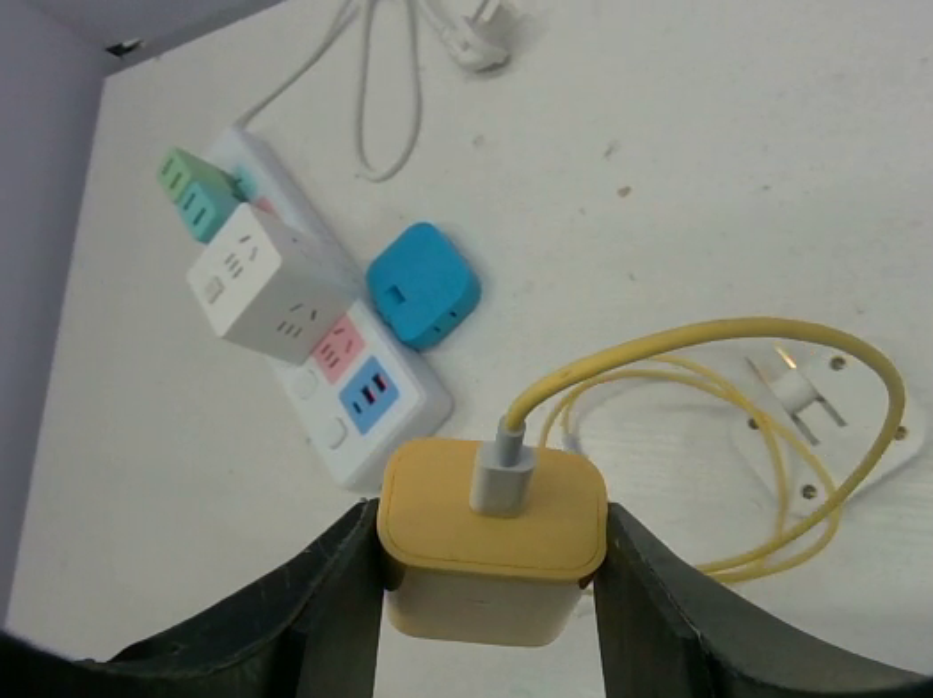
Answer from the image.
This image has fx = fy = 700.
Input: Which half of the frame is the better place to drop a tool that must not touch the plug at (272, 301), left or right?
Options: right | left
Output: right
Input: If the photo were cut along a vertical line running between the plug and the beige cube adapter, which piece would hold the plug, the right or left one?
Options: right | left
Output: left
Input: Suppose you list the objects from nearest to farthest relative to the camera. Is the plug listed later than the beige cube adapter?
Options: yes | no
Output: yes
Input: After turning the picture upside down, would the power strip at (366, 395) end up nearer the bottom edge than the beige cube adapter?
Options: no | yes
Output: yes
